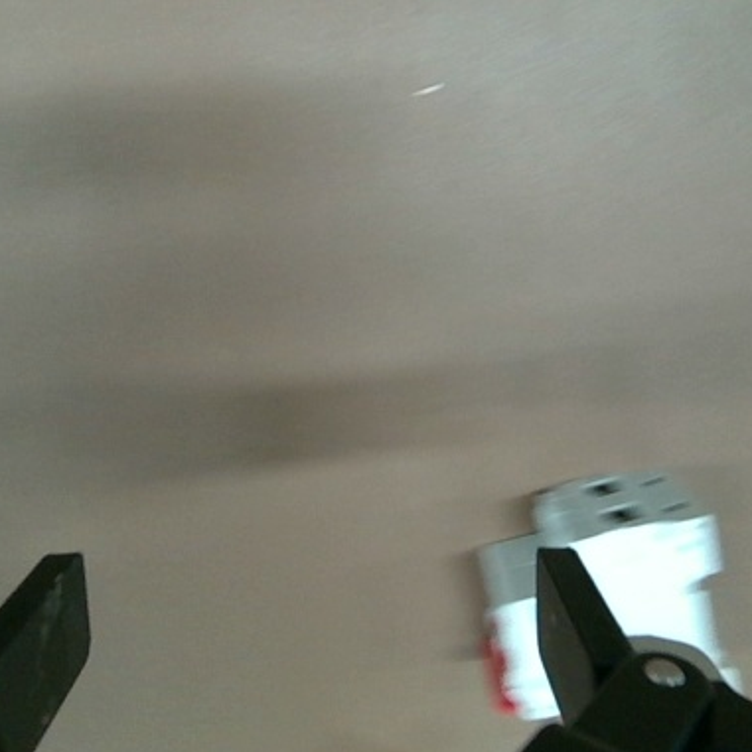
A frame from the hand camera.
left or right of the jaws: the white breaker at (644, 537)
Pretty sure it's right.

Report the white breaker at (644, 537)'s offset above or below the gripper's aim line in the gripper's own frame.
It's 26 millimetres down in the gripper's frame.

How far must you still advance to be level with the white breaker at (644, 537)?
Around 67 millimetres to go.

